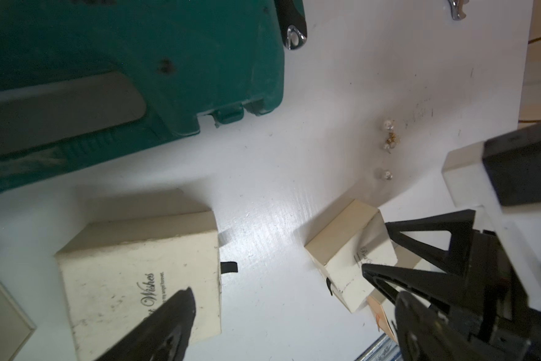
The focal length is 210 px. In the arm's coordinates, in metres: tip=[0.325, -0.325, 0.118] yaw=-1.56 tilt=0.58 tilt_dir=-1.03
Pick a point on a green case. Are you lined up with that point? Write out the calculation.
Green case: pixel (159, 64)
Spot straight below the gripper: (236, 225)
Offset right in the picture ≈ -0.044 m
Offset up in the picture ≈ 0.098 m
Picture right, in the arm's axes = (cos(yaw), sin(yaw)) = (cos(-1.56), sin(-1.56)) = (0.011, -1.000)
Picture up, in the arm's axes = (-sin(yaw), cos(yaw)) = (1.000, 0.011)
Move = offset right × picture right + offset up × picture up = -0.044 × (0.011, -1.000) + 0.098 × (1.000, 0.011) = (0.098, 0.045) m
New position = tip + move = (0.325, -0.325) + (0.098, 0.045) = (0.423, -0.280) m
Distance to move = √(0.098² + 0.045²) = 0.108 m
Lined up (within 0.02 m)? 0.108 ≥ 0.02, so no
